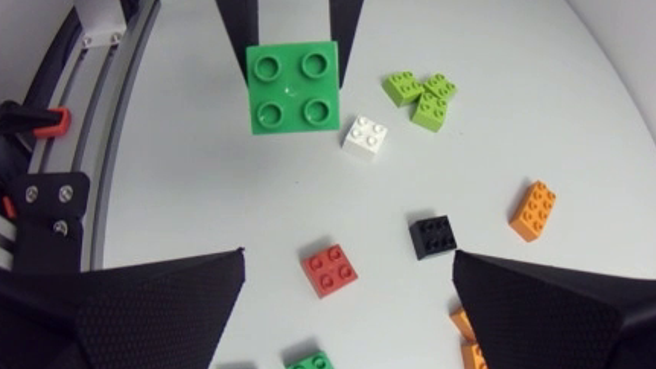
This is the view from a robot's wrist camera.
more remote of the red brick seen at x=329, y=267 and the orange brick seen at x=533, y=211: orange brick
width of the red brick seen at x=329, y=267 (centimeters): 3
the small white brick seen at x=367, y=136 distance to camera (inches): 13
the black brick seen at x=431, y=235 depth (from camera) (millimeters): 285
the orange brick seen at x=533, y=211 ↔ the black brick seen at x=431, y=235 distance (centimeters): 13
